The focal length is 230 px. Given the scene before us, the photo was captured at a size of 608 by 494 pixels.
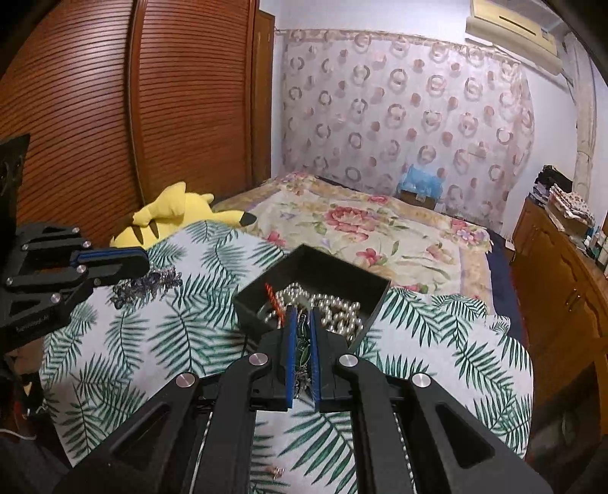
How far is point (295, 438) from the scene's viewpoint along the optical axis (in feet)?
0.552

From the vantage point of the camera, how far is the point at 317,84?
5.604 feet

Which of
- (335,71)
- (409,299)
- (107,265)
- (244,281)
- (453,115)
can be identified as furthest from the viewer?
(335,71)

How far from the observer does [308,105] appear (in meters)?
1.864

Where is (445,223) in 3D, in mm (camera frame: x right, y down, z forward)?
(807, -185, 1135)

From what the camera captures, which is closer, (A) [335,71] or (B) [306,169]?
(A) [335,71]

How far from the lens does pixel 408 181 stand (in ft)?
5.813

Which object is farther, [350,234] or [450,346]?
[350,234]

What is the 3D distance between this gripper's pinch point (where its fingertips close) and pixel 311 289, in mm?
194

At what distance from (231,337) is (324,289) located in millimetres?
137

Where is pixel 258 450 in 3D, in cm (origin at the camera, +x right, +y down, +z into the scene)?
(-4.0, 17.7, 15.6)

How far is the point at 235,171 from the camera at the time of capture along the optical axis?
1.279 meters

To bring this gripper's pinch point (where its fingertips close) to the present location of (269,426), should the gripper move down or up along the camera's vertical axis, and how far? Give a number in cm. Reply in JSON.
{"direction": "down", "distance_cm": 12.4}

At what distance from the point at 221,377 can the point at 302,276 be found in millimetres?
264

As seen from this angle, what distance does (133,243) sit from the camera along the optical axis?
575 millimetres

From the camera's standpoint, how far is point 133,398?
0.575 feet

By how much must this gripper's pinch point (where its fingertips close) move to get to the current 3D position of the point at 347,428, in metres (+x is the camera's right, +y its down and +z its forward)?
(0.041, 0.127, 0.046)

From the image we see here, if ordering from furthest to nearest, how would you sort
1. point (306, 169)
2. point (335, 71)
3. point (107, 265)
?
point (306, 169) > point (335, 71) > point (107, 265)

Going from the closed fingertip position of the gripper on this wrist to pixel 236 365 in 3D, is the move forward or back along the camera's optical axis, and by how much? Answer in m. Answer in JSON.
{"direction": "back", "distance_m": 0.055}

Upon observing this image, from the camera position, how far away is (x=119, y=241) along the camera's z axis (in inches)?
21.72

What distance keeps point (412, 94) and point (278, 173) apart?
1594mm

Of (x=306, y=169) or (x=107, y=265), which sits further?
(x=306, y=169)

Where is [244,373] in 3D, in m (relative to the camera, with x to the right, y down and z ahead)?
(-0.020, 0.040, 0.070)

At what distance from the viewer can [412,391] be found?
0.205ft

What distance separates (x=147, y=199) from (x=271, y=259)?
0.811 m

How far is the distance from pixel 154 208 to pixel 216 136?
631 millimetres

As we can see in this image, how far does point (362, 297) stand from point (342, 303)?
3.2 centimetres
